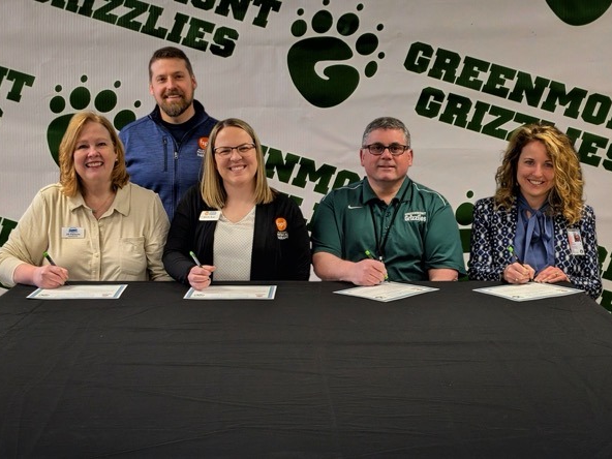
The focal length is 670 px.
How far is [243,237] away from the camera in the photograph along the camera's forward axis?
2269 millimetres

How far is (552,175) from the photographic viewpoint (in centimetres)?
237

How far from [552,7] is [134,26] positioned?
2.11 m

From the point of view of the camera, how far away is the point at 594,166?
11.3ft

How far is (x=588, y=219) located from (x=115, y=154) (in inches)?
66.7

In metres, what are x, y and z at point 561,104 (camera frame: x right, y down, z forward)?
(1.31, -0.64, 3.41)

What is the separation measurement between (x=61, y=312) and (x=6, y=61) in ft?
7.07

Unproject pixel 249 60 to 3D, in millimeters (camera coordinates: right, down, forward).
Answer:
(-287, -862, 3404)

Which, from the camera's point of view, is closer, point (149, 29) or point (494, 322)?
point (494, 322)

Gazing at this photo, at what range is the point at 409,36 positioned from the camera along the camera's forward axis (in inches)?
133

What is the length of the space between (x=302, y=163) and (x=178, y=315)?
1.87m

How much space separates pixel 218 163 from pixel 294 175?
1194 millimetres

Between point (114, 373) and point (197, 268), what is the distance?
2.49ft

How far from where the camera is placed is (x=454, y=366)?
131 centimetres

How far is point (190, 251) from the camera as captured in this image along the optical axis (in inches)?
85.0

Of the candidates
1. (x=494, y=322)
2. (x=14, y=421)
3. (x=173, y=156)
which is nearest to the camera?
(x=14, y=421)

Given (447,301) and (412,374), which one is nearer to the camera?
(412,374)

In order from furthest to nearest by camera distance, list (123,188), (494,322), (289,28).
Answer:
(289,28)
(123,188)
(494,322)

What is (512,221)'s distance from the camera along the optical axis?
240 cm

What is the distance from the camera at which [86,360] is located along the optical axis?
1360 millimetres

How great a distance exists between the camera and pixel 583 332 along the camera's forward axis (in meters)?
1.56

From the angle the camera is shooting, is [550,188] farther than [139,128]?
No

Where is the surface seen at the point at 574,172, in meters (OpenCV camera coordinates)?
(0.96, -0.20, 2.38)
